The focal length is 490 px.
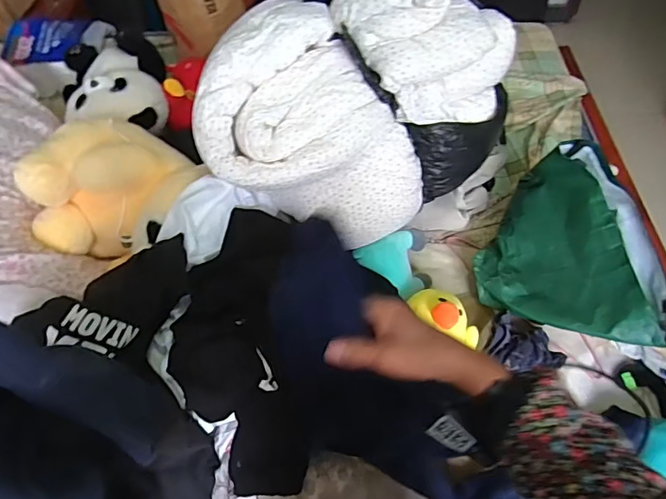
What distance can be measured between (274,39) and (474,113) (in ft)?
1.192

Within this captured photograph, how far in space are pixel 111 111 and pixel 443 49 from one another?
0.751m

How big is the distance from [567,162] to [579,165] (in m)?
0.023

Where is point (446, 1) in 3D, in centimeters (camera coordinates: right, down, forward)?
(18.3, -38.8, 79.8)

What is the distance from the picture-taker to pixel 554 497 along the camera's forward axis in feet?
1.104

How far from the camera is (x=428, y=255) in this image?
1088 millimetres

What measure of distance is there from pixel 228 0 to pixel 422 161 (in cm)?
72.7

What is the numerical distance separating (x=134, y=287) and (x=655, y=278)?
92.4 cm

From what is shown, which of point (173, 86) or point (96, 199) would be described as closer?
point (96, 199)

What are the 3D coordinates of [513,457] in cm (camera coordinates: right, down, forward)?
(14.5, 16.7, 36.2)

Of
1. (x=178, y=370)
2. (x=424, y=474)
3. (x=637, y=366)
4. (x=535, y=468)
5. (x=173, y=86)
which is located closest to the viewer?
(x=535, y=468)

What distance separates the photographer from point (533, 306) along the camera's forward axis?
2.965ft

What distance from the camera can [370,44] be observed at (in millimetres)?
851

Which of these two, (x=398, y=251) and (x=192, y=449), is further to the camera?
(x=398, y=251)

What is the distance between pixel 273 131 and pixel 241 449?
53.0cm

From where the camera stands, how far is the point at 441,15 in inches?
31.80

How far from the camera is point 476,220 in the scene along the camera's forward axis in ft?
3.718

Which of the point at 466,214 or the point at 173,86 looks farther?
the point at 173,86

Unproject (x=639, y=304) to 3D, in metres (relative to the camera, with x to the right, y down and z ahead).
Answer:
(0.538, 0.096, 0.797)

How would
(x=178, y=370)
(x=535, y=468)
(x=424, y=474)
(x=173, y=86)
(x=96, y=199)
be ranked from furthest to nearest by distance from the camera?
(x=173, y=86)
(x=96, y=199)
(x=178, y=370)
(x=424, y=474)
(x=535, y=468)

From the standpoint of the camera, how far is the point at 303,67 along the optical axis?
85.1 centimetres

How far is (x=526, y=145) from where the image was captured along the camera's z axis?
4.076 ft

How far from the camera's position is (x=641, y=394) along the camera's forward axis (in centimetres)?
85.5
